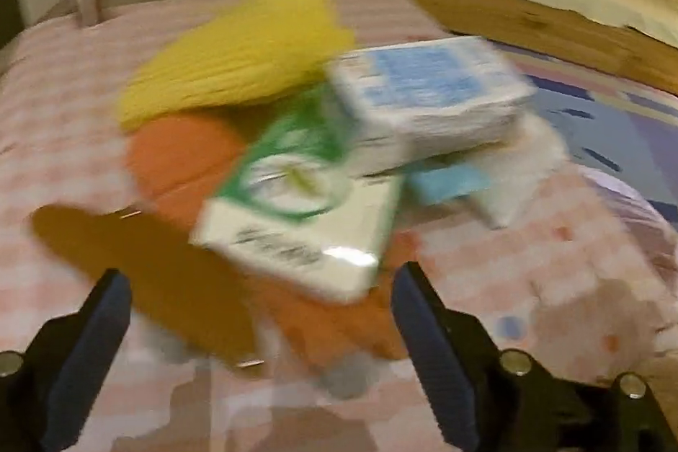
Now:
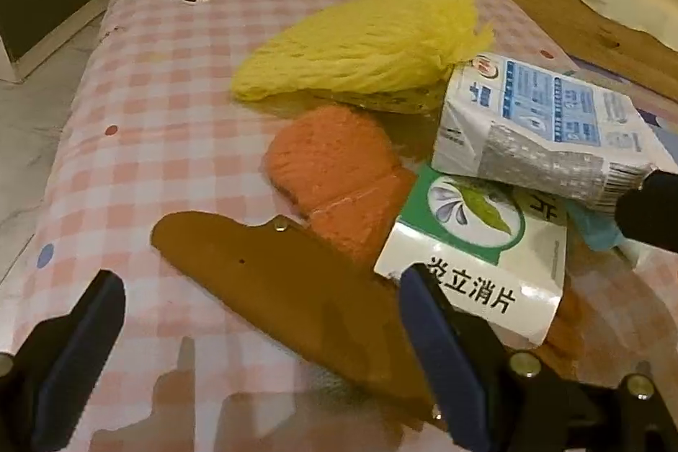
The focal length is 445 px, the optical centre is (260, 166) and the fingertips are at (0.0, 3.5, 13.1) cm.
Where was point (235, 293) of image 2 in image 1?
[94, 269]
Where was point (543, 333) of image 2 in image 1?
[360, 289]
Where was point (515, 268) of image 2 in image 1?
[328, 230]
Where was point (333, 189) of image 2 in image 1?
[176, 177]
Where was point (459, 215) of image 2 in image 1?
[274, 188]
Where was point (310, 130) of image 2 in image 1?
[157, 131]
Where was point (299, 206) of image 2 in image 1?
[150, 194]
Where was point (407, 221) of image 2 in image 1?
[220, 198]
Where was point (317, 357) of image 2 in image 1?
[158, 316]
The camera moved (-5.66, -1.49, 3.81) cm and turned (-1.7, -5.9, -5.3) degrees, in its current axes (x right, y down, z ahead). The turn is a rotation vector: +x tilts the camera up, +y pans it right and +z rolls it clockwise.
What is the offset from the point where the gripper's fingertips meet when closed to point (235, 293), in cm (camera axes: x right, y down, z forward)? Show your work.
Same point in image 1: (94, 269)
Lens distortion: too large to triangulate
Depth by eye ~ 17.2 cm
Right of the camera ~ -1.0 cm
Down from the camera ~ 5.1 cm
Offset = (right, down, depth) - fingertips = (-1.0, 5.1, 17.2) - (0.0, 3.5, 13.1) = (-1.0, 1.6, 4.1) cm
Would the fingertips close on that exact spot? no
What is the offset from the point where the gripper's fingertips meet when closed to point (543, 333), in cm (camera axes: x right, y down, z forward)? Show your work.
Same point in image 1: (360, 289)
Lens distortion: too large to triangulate
Depth by eye ~ 14.1 cm
Right of the camera ~ 11.2 cm
Down from the camera ~ 6.6 cm
Offset = (right, down, depth) - fingertips = (11.2, 6.6, 14.1) - (0.0, 3.5, 13.1) = (11.2, 3.1, 1.0) cm
Would the fingertips close on that exact spot? no
